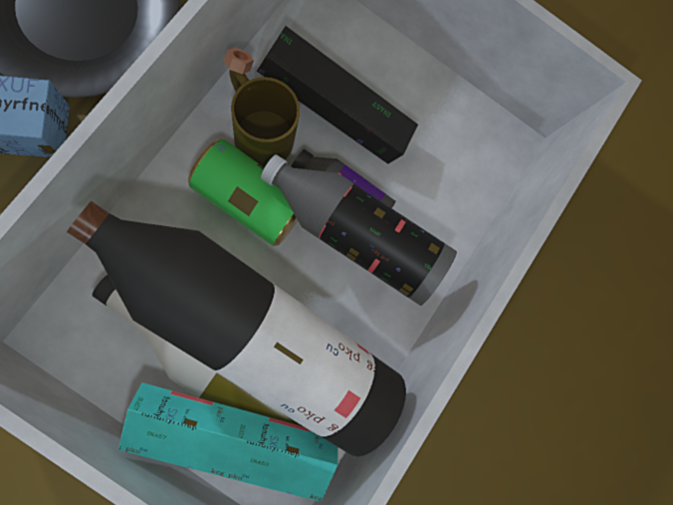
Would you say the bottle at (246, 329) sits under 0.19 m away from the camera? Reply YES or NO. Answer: NO
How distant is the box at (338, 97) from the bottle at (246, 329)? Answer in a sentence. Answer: Between the bottle at (246, 329) and the box at (338, 97), the distance is 0.311 m.
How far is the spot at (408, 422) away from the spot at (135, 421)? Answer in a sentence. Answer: The straight-line distance between the spot at (408, 422) and the spot at (135, 421) is 0.242 m.
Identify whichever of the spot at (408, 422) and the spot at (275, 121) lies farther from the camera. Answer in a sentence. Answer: Comparing how far the spot at (408, 422) and the spot at (275, 121) are from the camera, the farther is the spot at (275, 121).
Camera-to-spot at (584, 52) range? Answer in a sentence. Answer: Measured from the camera, the spot at (584, 52) is 0.576 m away.
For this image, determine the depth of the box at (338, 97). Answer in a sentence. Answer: The distance between the camera and the box at (338, 97) comes out to 0.639 m.
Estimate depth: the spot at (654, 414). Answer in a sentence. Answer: The spot at (654, 414) lies at roughly 0.708 m from the camera.
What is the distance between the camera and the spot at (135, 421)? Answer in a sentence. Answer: The spot at (135, 421) has a depth from the camera of 0.505 m.
